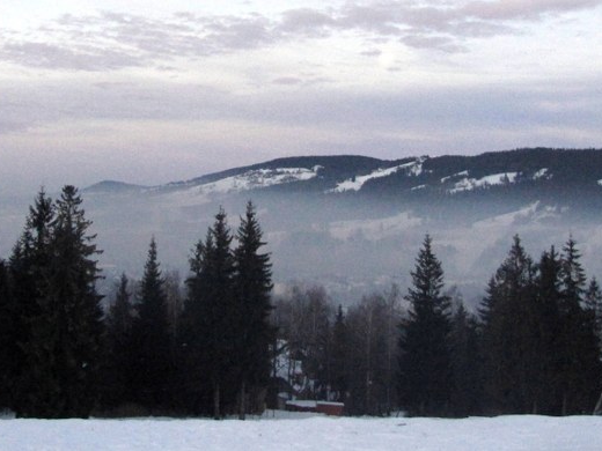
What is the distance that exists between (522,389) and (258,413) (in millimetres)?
15615

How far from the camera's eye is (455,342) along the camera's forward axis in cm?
6936

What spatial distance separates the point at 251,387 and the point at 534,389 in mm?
16420

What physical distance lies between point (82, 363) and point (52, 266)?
14.6 ft

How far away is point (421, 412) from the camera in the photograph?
2116 inches

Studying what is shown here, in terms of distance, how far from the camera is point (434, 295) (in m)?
55.7

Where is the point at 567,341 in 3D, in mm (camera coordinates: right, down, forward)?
(15208, 6636, 48224)

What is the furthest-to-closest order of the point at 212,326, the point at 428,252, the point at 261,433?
the point at 428,252
the point at 212,326
the point at 261,433

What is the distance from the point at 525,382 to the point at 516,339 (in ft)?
8.31

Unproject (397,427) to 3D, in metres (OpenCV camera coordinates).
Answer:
(2.51, 5.25, 21.87)

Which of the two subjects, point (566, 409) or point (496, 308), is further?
point (496, 308)

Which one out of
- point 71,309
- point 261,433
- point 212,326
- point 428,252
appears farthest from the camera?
point 428,252

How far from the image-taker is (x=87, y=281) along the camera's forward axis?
37.1 m

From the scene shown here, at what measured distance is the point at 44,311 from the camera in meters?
36.2

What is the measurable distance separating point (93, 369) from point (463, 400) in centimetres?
3463

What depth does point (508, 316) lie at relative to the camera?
5183 cm

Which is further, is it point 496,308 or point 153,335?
point 496,308

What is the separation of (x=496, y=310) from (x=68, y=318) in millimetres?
33613

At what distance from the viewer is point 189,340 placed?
48.2 m

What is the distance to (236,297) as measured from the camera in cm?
4518

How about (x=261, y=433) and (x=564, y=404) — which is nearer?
(x=261, y=433)

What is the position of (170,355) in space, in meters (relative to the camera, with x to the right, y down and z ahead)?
(-7.63, 7.63, 49.00)

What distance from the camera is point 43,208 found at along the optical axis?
138 feet
